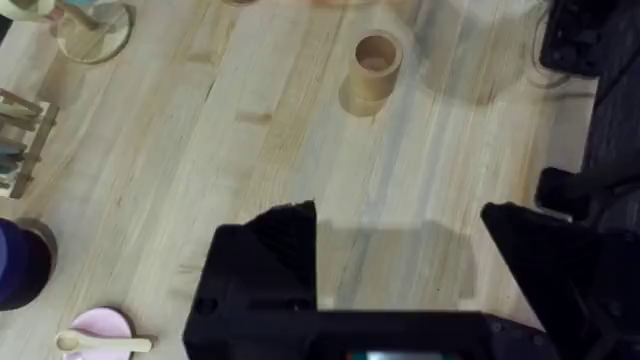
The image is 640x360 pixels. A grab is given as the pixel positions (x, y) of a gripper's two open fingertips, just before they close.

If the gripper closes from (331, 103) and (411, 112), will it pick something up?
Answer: No

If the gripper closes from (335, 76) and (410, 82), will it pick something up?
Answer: Yes

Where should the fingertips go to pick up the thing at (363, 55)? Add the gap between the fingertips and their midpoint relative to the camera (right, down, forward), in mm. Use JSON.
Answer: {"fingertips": [[341, 62], [407, 69]], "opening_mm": 76, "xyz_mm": [66, -135, 419]}

